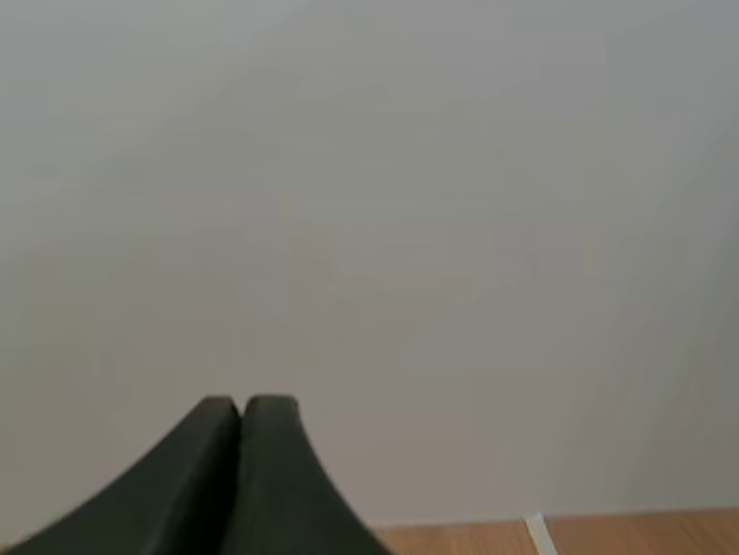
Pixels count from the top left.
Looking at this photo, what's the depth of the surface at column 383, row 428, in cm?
54 cm.

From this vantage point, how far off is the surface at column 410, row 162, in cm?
48 cm.

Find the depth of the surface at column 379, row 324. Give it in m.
0.51 m.

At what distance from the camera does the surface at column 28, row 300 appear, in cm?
49 cm.

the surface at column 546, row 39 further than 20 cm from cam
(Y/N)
Y.

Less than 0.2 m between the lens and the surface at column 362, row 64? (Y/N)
N.

